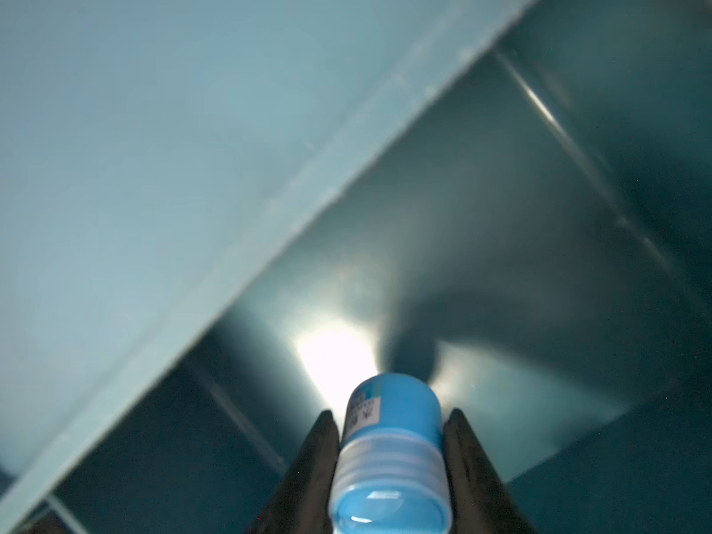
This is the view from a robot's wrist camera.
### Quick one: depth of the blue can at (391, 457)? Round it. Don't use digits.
three inches

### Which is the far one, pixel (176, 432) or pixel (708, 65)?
pixel (176, 432)

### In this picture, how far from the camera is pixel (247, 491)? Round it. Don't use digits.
five inches

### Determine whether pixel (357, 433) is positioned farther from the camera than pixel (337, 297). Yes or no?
no

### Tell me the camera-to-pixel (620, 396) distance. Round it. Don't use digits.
four inches

